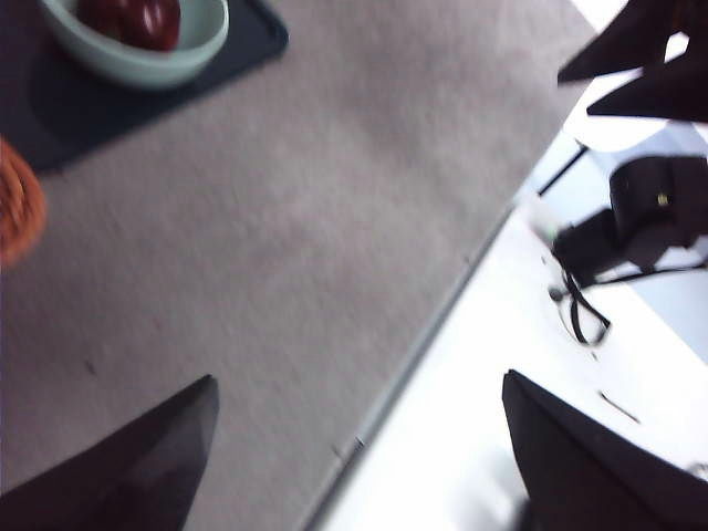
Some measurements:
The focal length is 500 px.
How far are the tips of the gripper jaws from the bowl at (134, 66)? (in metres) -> 0.291 m
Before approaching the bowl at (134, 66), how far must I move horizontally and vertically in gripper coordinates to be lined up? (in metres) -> left: 0.146 m, then up: 0.077 m
